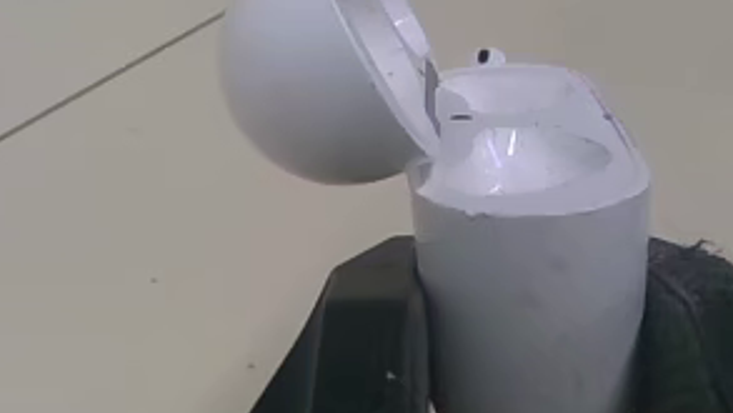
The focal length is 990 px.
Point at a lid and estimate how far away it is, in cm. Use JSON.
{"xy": [301, 61], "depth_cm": 8.0}
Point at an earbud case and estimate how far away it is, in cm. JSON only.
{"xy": [529, 314], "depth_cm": 7.6}
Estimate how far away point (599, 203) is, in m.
0.074
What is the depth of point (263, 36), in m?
0.079
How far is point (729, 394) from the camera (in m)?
0.067
